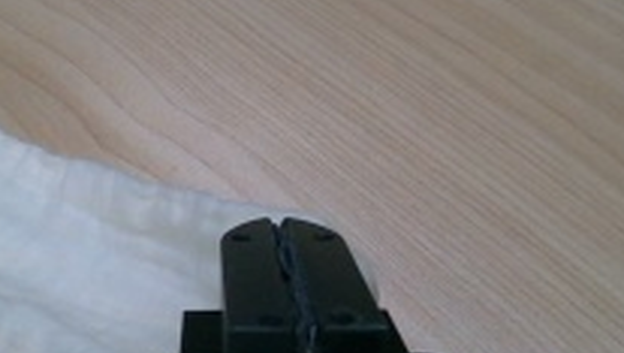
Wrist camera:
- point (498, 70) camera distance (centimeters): 23.0
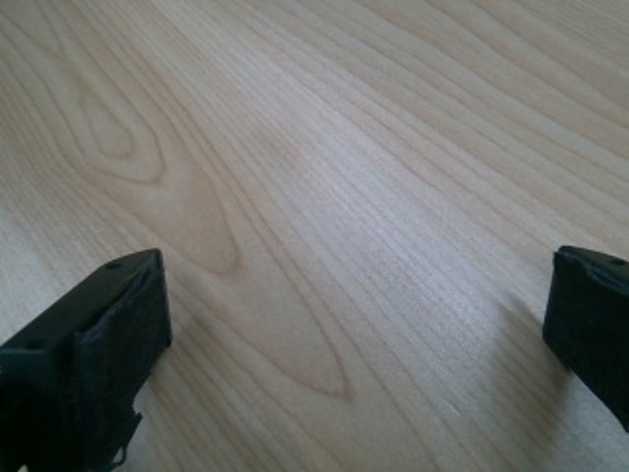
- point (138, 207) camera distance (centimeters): 11.5
